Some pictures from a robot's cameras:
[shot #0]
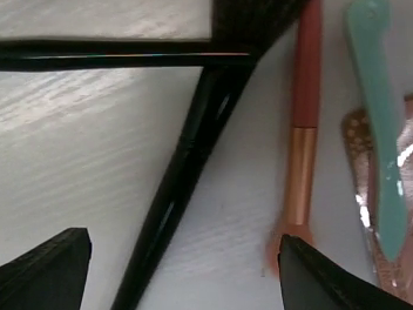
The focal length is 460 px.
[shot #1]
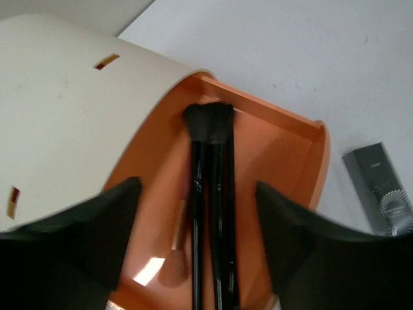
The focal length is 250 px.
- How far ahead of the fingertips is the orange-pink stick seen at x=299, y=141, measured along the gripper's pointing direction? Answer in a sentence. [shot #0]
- The orange-pink stick seen at x=299, y=141 lies ahead of the gripper tips, along the gripper axis, by 4.8 centimetres.
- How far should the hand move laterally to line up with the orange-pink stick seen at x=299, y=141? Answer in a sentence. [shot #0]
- The lateral move that lines the hand up with the orange-pink stick seen at x=299, y=141 is 4.5 centimetres to the right.
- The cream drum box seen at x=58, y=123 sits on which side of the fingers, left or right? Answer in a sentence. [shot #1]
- Relative to my fingers, the cream drum box seen at x=58, y=123 is on my left.
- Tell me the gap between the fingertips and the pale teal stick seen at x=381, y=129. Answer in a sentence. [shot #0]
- The straight-line distance between the gripper tips and the pale teal stick seen at x=381, y=129 is 9.4 centimetres.
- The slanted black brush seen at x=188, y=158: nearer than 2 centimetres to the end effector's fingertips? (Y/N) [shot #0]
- N
